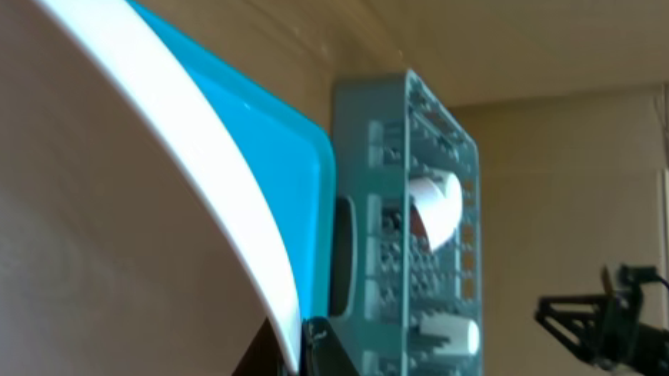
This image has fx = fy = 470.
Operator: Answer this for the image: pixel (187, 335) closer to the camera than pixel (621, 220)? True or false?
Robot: true
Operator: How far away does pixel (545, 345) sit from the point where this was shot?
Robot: approx. 1.08 meters
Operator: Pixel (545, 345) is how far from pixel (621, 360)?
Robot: approx. 0.55 meters
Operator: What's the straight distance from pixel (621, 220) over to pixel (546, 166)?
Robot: approx. 0.19 meters
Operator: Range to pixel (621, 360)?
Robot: approx. 0.57 meters
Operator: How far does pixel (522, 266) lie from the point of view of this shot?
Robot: approx. 1.12 meters
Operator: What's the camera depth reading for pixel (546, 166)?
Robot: approx. 1.13 meters
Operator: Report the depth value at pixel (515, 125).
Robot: approx. 1.18 meters
